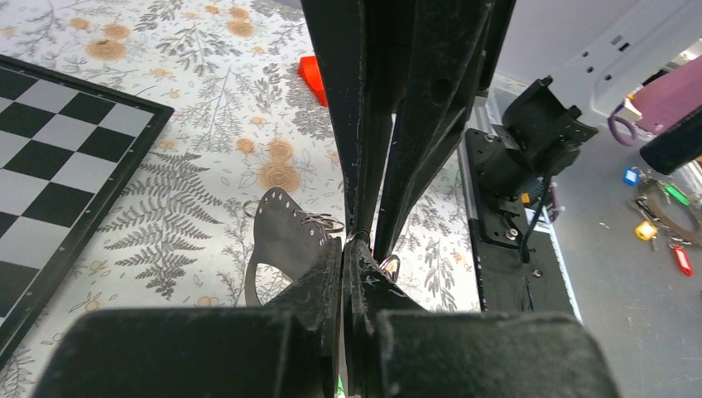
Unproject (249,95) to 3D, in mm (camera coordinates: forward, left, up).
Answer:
(451, 131, 136)

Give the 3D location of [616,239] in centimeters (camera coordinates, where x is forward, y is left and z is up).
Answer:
(51.3, -38.4, -5.3)

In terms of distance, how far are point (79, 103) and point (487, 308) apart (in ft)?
1.510

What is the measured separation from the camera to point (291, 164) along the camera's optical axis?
16.05 inches

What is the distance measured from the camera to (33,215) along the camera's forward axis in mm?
273

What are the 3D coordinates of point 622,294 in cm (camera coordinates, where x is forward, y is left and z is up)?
(45.1, -34.6, -11.8)

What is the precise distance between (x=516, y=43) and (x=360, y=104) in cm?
66.1

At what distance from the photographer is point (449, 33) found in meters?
0.103

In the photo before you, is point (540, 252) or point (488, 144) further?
point (488, 144)

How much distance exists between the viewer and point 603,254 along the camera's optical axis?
483 millimetres

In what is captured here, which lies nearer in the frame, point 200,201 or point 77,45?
point 200,201

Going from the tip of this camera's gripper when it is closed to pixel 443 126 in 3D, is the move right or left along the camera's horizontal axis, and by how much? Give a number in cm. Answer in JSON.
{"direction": "right", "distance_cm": 3.6}

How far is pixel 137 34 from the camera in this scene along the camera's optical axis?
451mm

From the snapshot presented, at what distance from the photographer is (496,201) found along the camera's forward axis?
46.5cm

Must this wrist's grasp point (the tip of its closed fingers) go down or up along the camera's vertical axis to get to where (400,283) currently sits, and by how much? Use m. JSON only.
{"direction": "down", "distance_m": 0.063}

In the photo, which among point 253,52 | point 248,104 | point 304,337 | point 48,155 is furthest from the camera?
point 253,52

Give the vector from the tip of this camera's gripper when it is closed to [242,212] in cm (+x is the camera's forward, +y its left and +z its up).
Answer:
(20.4, 10.8, 0.9)

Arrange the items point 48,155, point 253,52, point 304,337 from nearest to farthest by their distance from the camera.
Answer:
1. point 304,337
2. point 48,155
3. point 253,52

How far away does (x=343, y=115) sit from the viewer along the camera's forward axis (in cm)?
13.0

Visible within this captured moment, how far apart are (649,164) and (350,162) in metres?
0.782

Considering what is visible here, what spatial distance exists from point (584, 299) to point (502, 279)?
0.113 meters

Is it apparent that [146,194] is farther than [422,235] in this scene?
No

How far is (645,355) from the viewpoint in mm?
405

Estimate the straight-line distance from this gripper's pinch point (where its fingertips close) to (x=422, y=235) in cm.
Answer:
27.2

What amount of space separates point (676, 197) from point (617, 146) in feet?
0.429

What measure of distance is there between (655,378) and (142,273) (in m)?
0.537

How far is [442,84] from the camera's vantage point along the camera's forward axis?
115 millimetres
